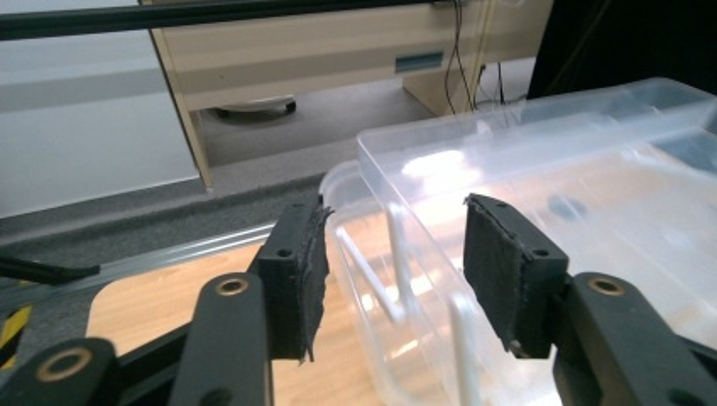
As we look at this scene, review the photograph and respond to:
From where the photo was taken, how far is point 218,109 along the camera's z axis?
188.0cm

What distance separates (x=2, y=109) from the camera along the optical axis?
1006mm

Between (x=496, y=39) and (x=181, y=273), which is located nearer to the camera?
(x=181, y=273)

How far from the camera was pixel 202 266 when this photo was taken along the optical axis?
393 millimetres

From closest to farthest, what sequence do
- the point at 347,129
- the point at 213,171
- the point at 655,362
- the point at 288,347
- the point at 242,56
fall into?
the point at 655,362
the point at 288,347
the point at 242,56
the point at 213,171
the point at 347,129

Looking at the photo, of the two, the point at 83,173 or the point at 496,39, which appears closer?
the point at 83,173

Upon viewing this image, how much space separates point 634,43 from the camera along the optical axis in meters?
1.122

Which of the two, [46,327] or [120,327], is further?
[46,327]

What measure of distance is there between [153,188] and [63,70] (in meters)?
0.464

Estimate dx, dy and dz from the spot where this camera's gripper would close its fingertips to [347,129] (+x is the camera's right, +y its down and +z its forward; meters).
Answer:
(-0.065, -0.359, 1.657)

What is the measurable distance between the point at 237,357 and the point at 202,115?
2012 millimetres

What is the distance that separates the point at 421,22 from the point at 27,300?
1.551 meters

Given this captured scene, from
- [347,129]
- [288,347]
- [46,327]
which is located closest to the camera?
[288,347]

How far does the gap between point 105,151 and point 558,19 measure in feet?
5.356

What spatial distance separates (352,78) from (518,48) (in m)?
0.806

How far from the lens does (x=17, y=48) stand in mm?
940

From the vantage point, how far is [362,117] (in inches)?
73.02

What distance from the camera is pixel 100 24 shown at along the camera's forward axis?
28.36 inches

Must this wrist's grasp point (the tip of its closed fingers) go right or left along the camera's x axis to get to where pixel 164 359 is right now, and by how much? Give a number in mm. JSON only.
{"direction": "left", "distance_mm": 44}

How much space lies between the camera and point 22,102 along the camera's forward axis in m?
1.012

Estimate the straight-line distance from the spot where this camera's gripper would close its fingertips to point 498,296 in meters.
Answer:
0.039

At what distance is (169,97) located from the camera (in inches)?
45.51

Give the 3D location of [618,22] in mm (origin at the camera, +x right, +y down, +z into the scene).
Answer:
(820, -569, 1153)

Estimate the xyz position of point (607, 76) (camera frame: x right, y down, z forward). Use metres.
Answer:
(0.835, -0.421, 1.221)

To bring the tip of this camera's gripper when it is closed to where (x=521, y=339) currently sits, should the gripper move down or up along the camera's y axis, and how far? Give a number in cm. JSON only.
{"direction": "down", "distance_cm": 2.2}

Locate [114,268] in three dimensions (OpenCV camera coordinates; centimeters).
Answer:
(-75.7, 20.3, 112.6)

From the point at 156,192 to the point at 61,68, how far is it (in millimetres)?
485
